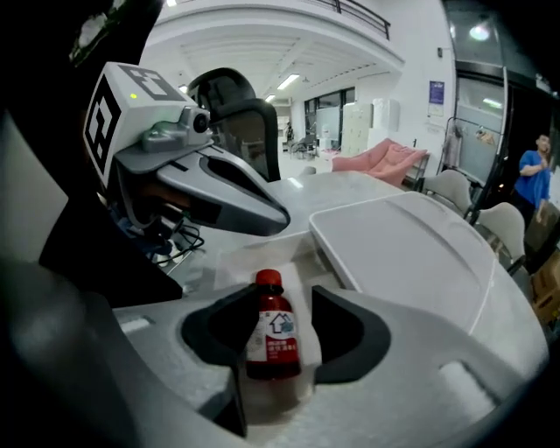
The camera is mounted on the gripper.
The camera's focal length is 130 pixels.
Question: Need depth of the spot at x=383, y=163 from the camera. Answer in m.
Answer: The camera is 1.108 m from the spot at x=383, y=163.

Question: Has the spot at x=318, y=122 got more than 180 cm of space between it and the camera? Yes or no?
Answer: Yes.

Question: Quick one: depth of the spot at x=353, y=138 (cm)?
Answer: I'd estimate 277.7 cm.

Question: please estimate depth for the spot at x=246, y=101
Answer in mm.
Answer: It's roughly 332 mm from the lens.

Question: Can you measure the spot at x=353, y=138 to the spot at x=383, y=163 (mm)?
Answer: About 2328 mm apart.

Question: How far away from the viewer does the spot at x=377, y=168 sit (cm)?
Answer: It's 115.5 cm away.

